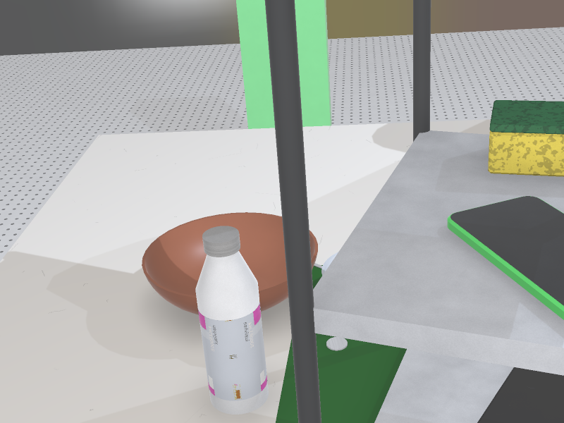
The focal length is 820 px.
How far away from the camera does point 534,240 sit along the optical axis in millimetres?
507

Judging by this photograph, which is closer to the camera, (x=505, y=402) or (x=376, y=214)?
(x=376, y=214)

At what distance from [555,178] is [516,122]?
0.165ft

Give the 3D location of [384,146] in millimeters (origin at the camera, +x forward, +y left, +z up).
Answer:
(1253, -157, 100)

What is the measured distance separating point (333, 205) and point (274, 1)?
2.290 feet

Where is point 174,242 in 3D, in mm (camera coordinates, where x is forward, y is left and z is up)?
(931, 122, -35)

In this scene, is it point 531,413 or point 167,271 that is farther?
point 167,271

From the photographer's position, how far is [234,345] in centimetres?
68.4

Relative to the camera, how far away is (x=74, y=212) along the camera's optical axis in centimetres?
111.7

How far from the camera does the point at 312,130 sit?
4.392 ft

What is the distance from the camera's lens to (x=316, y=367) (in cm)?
48.8

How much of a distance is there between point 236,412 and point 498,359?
13.02 inches

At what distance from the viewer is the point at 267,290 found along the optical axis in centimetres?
79.8

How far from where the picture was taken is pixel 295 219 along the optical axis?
441mm

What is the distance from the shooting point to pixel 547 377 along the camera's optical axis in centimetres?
69.1

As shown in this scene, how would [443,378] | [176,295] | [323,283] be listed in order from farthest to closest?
[176,295] > [443,378] > [323,283]

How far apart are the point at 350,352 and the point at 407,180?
0.754 ft
